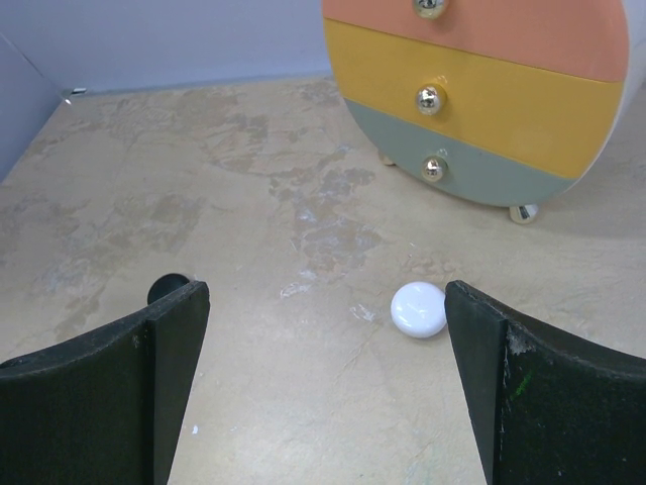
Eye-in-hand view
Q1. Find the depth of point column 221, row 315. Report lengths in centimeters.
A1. around 40 centimeters

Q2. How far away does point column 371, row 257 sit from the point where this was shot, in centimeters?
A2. around 39 centimeters

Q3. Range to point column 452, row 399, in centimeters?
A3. around 31 centimeters

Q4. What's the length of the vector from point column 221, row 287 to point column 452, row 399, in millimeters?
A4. around 250 millimeters

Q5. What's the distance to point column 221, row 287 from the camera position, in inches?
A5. around 16 inches

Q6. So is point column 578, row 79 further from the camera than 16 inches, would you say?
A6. nope

